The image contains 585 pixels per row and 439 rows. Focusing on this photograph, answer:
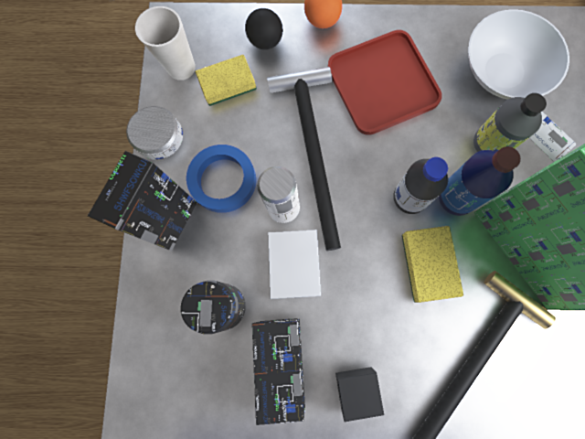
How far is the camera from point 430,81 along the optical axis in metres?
0.696

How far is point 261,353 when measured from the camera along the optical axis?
54.2cm

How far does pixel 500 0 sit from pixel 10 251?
6.204 feet

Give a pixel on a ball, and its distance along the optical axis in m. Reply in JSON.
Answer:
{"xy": [263, 28], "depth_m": 0.675}

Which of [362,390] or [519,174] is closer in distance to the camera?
[362,390]

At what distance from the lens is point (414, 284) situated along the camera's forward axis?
606 millimetres

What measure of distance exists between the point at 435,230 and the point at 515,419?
30.5 cm

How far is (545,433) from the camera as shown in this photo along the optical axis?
573mm

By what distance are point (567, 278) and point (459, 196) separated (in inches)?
7.04

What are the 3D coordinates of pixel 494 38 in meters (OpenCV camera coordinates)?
(0.363, -0.324, 0.697)

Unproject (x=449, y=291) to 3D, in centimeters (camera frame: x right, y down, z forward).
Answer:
(24.1, 11.0, 59.9)

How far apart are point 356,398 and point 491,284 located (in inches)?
10.59

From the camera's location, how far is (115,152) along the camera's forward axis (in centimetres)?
137.8

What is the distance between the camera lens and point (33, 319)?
1273 millimetres

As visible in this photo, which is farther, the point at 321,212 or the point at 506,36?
the point at 506,36

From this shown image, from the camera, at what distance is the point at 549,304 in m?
0.593

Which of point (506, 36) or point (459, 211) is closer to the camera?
point (459, 211)

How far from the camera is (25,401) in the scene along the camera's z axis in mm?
1222

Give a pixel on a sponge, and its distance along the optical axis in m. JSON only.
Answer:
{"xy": [431, 264], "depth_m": 0.609}

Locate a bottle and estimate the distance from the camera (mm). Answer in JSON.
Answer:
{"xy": [421, 185], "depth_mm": 544}
